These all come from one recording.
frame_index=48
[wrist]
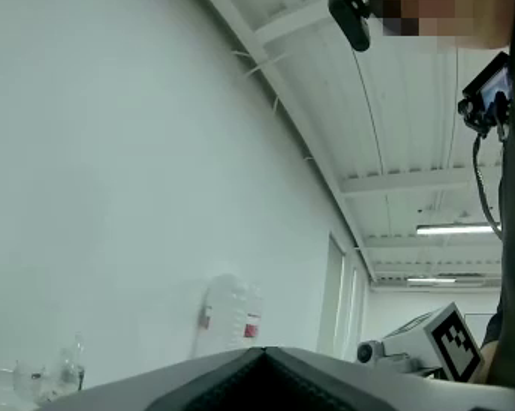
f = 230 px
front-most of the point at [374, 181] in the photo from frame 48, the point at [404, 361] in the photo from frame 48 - the point at [404, 361] in the photo from frame 48
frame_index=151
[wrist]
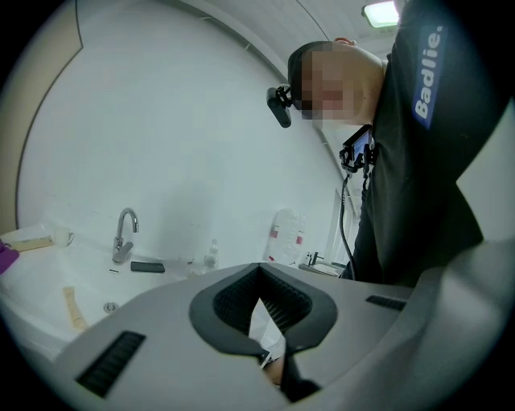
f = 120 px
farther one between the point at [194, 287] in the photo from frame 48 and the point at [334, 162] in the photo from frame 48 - the point at [334, 162] in the photo from frame 48
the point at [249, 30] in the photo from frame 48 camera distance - 4 feet
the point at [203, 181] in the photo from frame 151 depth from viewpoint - 2 feet
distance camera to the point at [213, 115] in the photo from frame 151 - 2 feet
